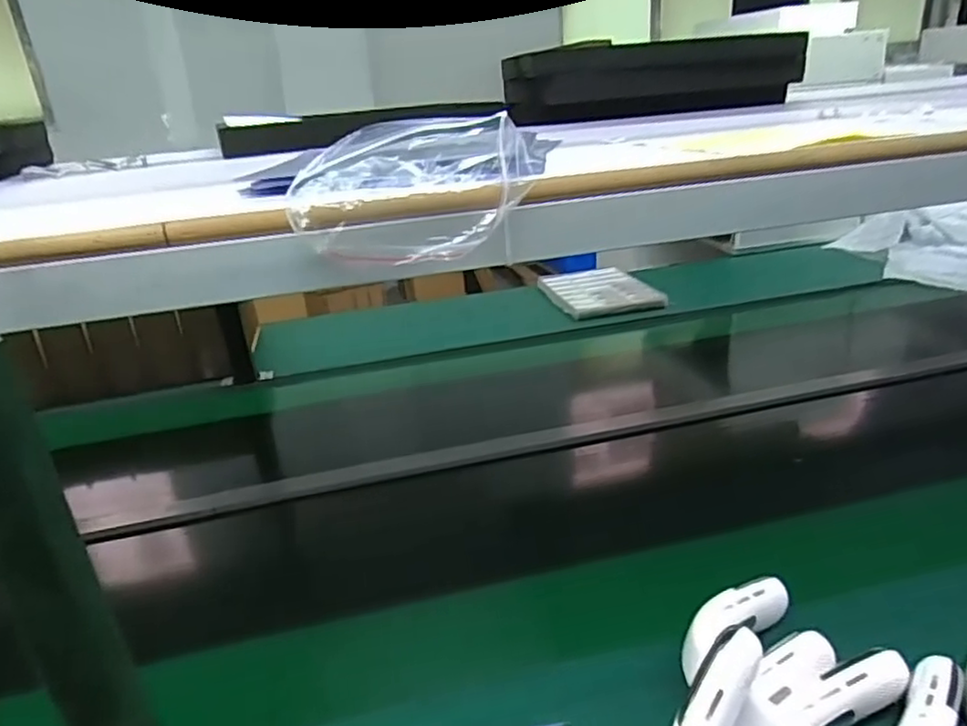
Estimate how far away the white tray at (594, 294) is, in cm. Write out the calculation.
Endpoints: (536, 282), (667, 304)
Actual size: about 34.5 cm
Apparent size = sqrt((667 - 536)^2 + (304 - 282)^2) = 133 px
Focal length: about 660 px
Distance from the camera = focal length * actual size / apparent size = 660 * 34.5 / 133 = 171.2 cm
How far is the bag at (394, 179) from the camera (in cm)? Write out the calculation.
Endpoints: (285, 201), (531, 178)
Actual size: about 16.7 cm
Apparent size = sqrt((531 - 285)^2 + (201 - 178)^2) = 247 px
Distance from the camera = focal length * actual size / apparent size = 660 * 16.7 / 247 = 44.6 cm
